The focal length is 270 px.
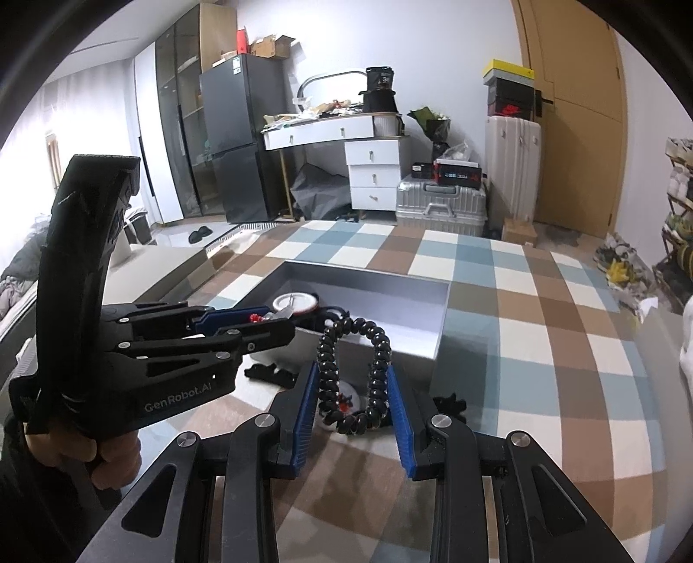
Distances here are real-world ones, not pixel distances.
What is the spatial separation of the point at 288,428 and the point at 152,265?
1.595ft

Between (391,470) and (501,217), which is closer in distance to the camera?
(391,470)

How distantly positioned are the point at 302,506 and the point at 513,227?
4.654 ft

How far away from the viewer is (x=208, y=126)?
1550mm

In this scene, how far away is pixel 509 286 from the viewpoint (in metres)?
0.324

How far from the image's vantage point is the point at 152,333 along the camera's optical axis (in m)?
0.133

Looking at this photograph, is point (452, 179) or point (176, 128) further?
point (176, 128)

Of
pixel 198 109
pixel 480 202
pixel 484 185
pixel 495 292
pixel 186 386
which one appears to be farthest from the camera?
pixel 198 109

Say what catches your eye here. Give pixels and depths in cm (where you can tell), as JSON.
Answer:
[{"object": "round pin badge", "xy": [346, 400], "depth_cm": 20.2}, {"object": "black spiral hair tie", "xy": [353, 376]}]

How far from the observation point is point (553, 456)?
14.0 centimetres

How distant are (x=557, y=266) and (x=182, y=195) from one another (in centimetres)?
301.0

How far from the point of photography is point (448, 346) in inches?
9.99

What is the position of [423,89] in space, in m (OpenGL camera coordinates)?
(0.473, 1.437, -1.354)

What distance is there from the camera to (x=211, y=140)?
163.0 cm

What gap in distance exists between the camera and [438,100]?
1.367m

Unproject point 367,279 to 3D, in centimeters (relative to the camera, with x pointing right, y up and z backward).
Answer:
(1.3, 2.1, -26.5)

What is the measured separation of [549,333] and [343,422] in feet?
0.875

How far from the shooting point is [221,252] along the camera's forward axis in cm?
45.8
